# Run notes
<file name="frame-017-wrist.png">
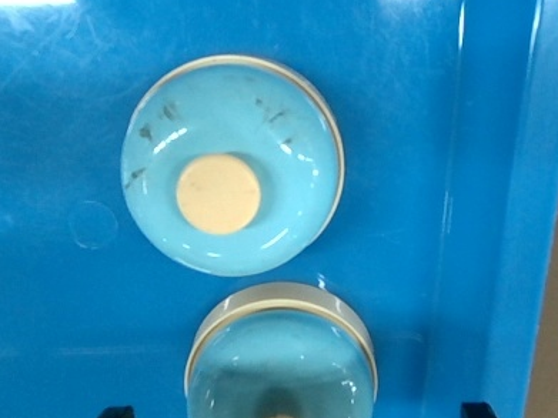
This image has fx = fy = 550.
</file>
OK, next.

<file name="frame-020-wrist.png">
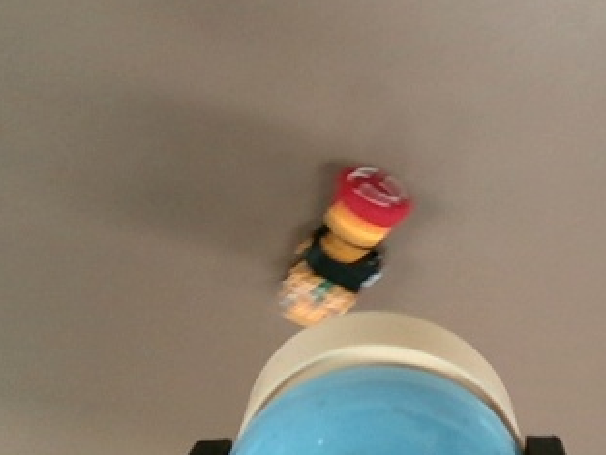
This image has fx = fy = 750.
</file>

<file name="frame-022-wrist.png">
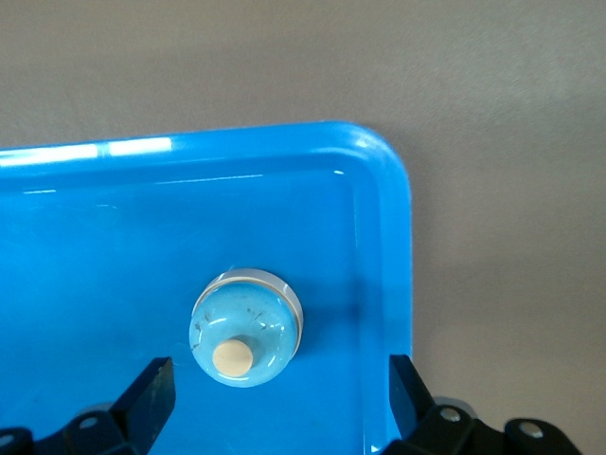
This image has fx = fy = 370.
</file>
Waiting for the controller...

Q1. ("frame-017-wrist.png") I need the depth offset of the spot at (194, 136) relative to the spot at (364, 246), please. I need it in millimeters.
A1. -43 mm.

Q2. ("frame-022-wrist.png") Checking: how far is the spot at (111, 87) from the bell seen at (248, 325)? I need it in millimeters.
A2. 147 mm.

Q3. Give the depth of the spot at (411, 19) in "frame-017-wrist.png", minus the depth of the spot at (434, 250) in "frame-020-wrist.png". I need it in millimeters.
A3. -219 mm.

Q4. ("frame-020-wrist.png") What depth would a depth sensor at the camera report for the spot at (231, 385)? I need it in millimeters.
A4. 423 mm.

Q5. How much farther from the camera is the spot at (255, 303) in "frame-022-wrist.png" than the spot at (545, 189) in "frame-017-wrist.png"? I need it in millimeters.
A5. 45 mm.

